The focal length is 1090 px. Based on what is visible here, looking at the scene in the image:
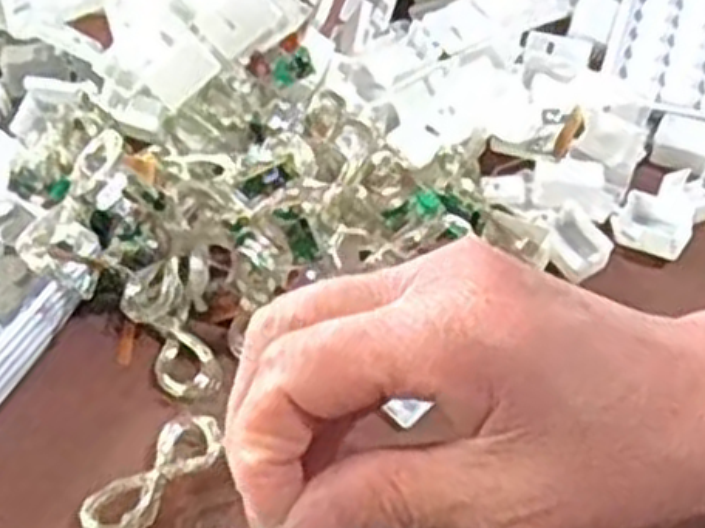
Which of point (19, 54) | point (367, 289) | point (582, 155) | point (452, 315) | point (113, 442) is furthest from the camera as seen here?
point (19, 54)

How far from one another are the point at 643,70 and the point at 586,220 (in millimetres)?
88

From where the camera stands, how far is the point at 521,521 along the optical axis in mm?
230

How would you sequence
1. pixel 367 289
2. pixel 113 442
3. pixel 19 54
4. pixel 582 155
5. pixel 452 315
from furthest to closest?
pixel 19 54, pixel 582 155, pixel 113 442, pixel 367 289, pixel 452 315

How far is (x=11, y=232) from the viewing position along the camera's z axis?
1.244 feet

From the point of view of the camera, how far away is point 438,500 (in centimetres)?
23.4

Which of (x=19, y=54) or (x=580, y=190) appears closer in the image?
(x=580, y=190)

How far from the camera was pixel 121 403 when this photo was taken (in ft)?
1.201

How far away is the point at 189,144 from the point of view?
411 millimetres

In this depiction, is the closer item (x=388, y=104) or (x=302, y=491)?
(x=302, y=491)

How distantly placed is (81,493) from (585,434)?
0.604ft

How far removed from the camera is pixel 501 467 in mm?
230

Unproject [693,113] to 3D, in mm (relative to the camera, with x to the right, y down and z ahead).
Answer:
(134, -59, 422)

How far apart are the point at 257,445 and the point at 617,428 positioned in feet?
0.252

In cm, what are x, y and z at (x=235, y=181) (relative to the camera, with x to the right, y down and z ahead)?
(-4.0, -2.9, 38.1)

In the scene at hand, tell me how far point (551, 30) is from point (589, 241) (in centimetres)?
11.9

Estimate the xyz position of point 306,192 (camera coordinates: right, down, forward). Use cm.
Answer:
(-1.5, -2.5, 37.6)

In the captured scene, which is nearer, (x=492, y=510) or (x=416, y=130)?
(x=492, y=510)

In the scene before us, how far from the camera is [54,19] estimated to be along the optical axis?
1.398 feet

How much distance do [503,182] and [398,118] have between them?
4.8 centimetres

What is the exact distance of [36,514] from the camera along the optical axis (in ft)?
1.129

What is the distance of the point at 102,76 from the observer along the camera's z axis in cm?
42.0

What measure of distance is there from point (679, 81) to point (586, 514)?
0.256 meters
